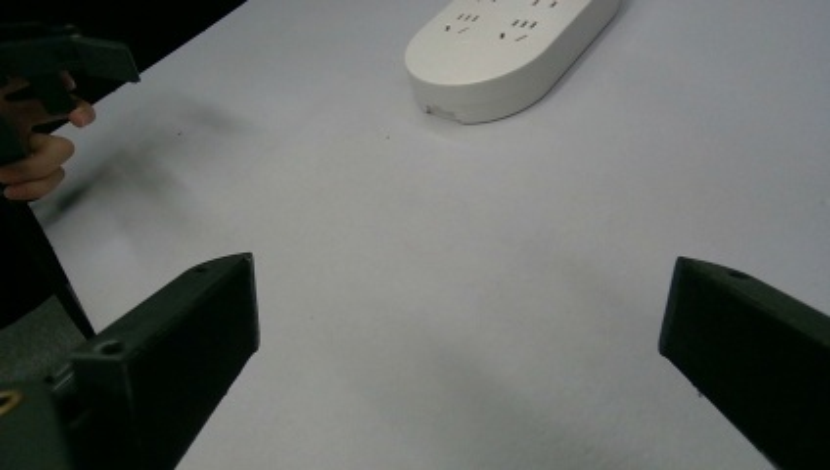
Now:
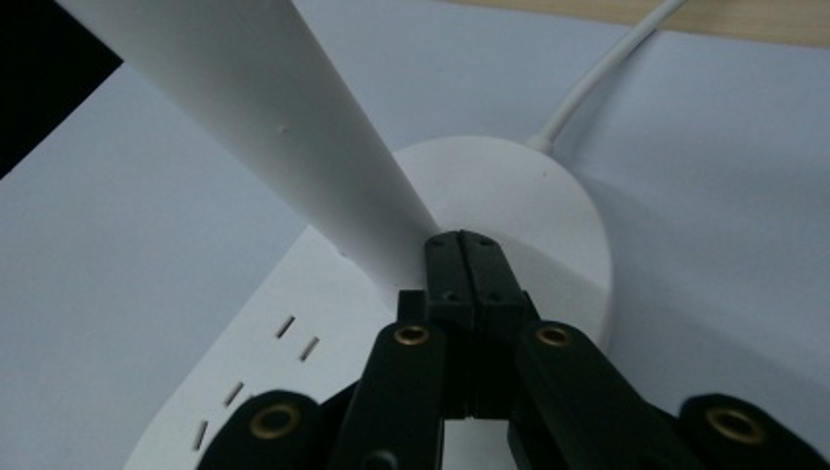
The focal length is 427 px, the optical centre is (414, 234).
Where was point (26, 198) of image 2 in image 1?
[223, 39]
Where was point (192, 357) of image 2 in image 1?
[398, 58]
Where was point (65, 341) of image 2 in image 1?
[298, 75]
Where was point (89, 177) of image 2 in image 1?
[278, 21]
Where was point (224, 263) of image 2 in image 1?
[406, 29]
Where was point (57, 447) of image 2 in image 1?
[316, 102]
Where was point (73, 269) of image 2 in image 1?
[287, 53]
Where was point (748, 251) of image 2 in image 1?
out of view
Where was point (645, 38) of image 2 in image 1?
out of view
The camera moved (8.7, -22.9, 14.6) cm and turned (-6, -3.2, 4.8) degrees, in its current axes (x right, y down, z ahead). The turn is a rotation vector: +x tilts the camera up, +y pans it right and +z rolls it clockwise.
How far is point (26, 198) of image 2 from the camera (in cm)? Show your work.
Same point in image 1: (223, 39)
Lens distortion: small
With the camera's turn undone = (223, 39) rotated by (6, 3.2, -4.8) degrees = (224, 4)
Disparity in x = 224 − 26 = 198 px
Pixels from centre = 224 − 414 = -190 px
Depth = (focal length × move right − pixels from centre × move ahead) ÷ disparity = (427 × 8.7 − (-190) × 14.6) ÷ 198 = (3714.9 − (-2774)) ÷ 198 = 6488.9 ÷ 198 = 32.8 cm
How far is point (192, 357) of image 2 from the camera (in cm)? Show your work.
Same point in image 1: (398, 58)
Lens distortion: small
With the camera's turn undone = (398, 58) rotated by (6, 3.2, -4.8) degrees = (404, 5)
Disparity in y = 5 − 357 = -352 px
Pixels from centre = 5 − 234 = -229 px
Depth = (focal length × move down − pixels from centre × move ahead) ÷ disparity = (427 × (-22.9) − (-229) × 14.6) ÷ (-352) = (-9778.3 − (-3343.4)) ÷ (-352) = -6434.9 ÷ (-352) = 18.3 cm
